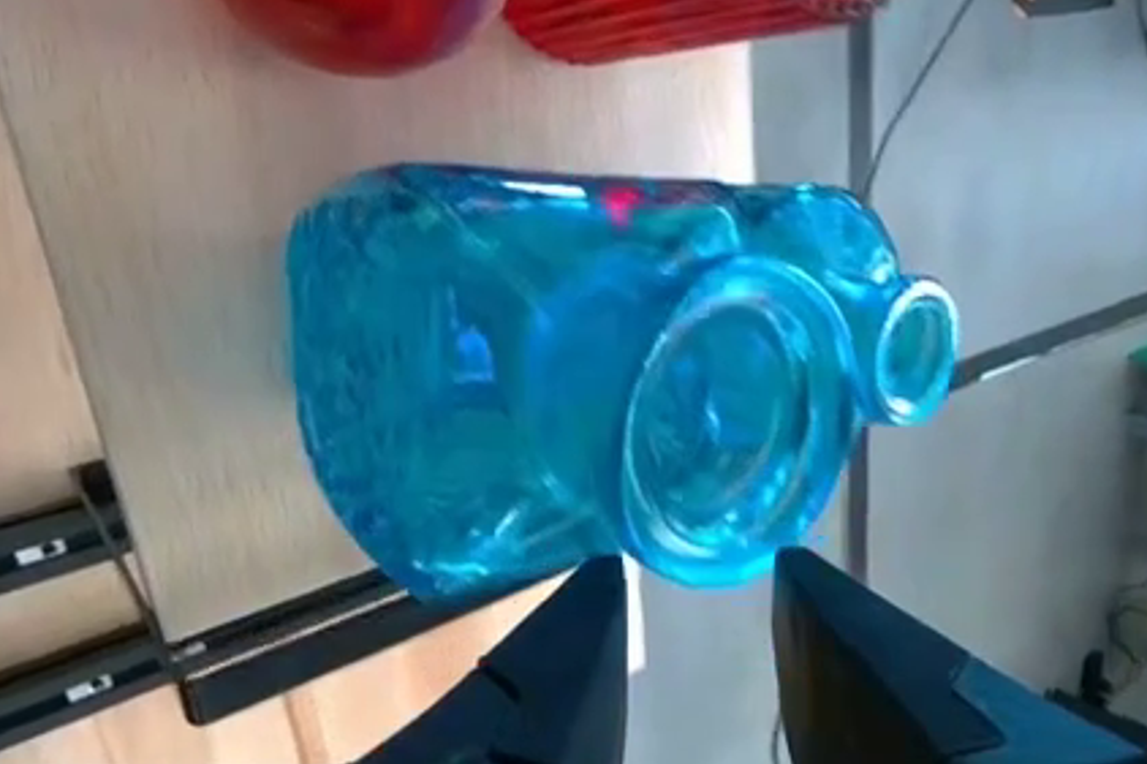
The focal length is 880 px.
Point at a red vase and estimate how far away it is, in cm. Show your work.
Pixel: (368, 12)
Edge pixels: (232, 12), (490, 12)
Apparent span = 490 - 232 = 258 px
Actual span: about 5.1 cm
Depth = focal length * actual span / apparent span = 880 * 5.1 / 258 = 17.4 cm
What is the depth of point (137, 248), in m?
0.180
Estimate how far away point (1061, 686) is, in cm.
317.0
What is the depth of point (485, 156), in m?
0.222
